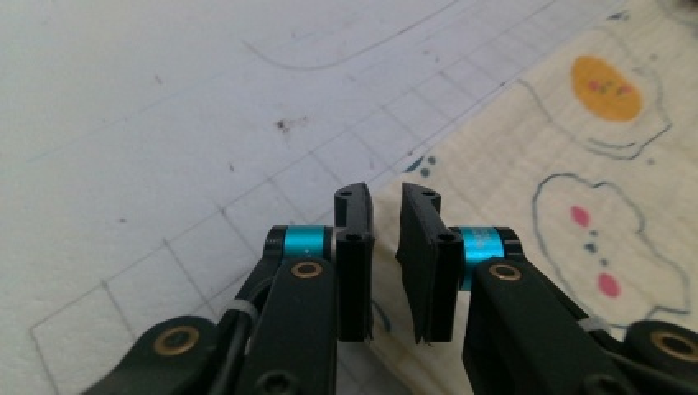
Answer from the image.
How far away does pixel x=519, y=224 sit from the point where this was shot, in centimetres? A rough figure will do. Roughly 11 centimetres
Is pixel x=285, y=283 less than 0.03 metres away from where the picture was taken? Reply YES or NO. NO
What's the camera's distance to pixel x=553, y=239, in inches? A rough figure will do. Roughly 4 inches
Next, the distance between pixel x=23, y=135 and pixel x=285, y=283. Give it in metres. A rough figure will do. Roughly 0.13 metres
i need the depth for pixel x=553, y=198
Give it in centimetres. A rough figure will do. Roughly 13 centimetres
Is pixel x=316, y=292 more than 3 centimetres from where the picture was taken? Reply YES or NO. YES
